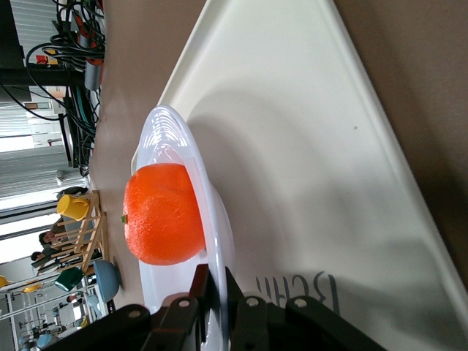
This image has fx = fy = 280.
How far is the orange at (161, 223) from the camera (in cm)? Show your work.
Actual size ≈ 7.0 cm
Opposite edges: (150, 165), (170, 264)
Apparent size = √((170 − 150)² + (264 − 165)²) = 101 px
Depth = focal length × actual size ÷ apparent size = 280 × 7.0 ÷ 101 = 19.4 cm
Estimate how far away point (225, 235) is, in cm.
16.7
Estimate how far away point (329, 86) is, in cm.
13.0
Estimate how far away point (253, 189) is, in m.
0.193
